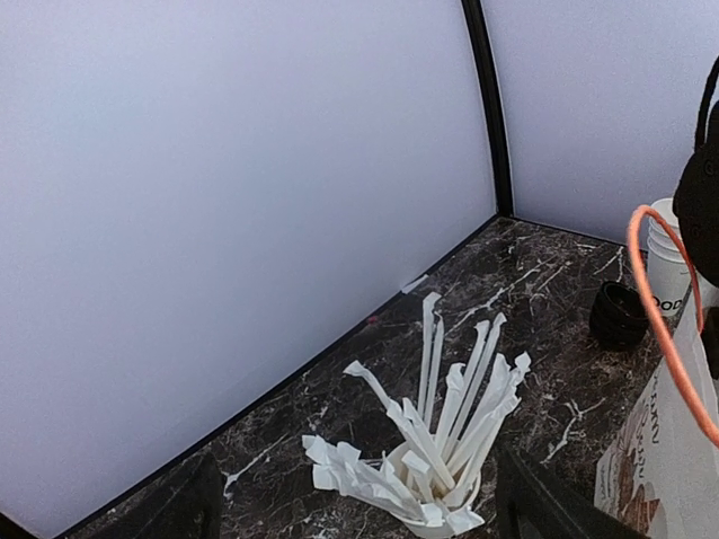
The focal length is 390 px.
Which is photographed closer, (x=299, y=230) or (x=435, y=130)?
(x=299, y=230)

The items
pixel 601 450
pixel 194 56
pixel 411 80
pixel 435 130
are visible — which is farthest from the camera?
pixel 435 130

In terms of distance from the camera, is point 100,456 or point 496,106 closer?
point 100,456

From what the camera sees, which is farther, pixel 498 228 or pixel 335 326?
pixel 498 228

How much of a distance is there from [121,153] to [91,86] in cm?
9.1

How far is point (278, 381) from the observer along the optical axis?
608 millimetres

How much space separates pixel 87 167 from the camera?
35.7cm

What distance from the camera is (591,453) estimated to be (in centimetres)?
35.0

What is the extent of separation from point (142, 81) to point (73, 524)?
0.668m

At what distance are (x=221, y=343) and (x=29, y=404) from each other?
11.67 inches

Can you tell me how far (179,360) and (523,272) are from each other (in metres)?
0.585

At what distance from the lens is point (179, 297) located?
1.542ft

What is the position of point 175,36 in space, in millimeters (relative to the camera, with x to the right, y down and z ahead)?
(-223, -285, 375)

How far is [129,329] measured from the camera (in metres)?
0.433

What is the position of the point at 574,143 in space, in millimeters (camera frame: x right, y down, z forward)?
(443, -258, 685)

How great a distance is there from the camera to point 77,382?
1.300 feet

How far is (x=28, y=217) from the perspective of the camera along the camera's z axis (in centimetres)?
32.3

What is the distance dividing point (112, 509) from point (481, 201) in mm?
935

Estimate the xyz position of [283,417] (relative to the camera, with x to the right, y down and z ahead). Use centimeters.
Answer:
(-10.9, 21.4, 52.4)

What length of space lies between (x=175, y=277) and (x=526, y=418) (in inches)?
18.74

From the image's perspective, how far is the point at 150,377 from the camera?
463 millimetres

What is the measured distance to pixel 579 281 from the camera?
1.935ft

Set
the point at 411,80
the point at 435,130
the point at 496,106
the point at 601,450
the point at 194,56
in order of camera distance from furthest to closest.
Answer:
the point at 496,106, the point at 435,130, the point at 411,80, the point at 194,56, the point at 601,450
